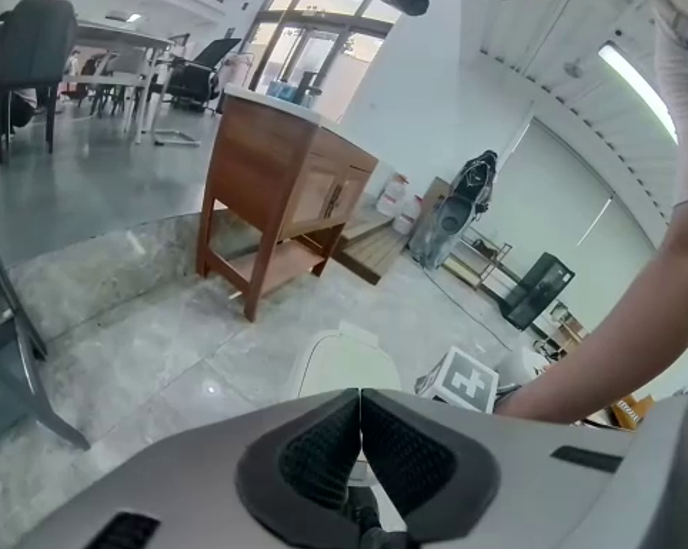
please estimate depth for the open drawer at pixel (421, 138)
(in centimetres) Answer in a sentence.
I can't find the open drawer in this picture.

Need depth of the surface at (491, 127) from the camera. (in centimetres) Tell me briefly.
About 221.2 cm from the camera.

